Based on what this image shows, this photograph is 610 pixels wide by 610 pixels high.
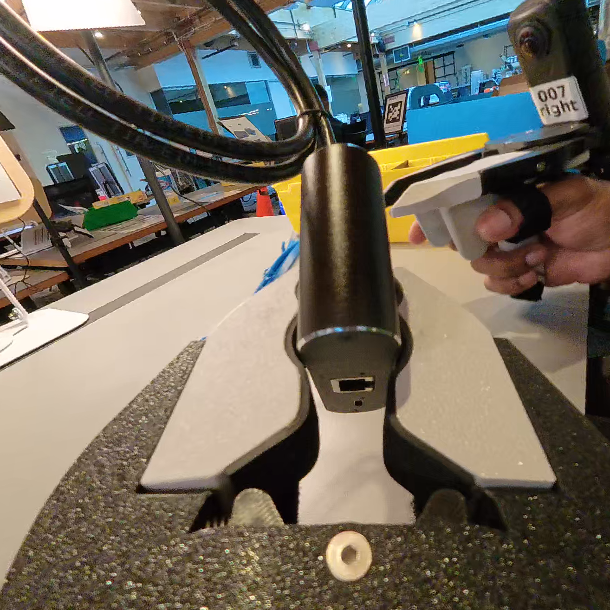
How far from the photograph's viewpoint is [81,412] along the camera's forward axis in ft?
1.142

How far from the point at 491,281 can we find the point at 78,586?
0.919ft

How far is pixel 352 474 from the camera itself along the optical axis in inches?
8.23

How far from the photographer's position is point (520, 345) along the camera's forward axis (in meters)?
0.260

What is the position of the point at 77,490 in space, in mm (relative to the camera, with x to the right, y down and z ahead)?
(-36, 30, 67)

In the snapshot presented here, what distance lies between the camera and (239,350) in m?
0.092

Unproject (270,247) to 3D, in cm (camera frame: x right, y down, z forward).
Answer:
(-5.3, -10.2, 66.9)

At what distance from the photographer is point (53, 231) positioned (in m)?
1.636

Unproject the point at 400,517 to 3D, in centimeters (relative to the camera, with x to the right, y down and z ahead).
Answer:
(4.8, 10.4, 17.9)

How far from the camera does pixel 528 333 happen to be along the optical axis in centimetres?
27.0

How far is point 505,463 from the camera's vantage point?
6.1cm

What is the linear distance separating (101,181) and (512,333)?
4203 millimetres

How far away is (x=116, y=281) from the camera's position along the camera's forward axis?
0.708m

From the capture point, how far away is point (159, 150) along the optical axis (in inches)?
4.07

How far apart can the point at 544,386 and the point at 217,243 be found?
0.760m

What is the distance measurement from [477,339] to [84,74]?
0.112 metres
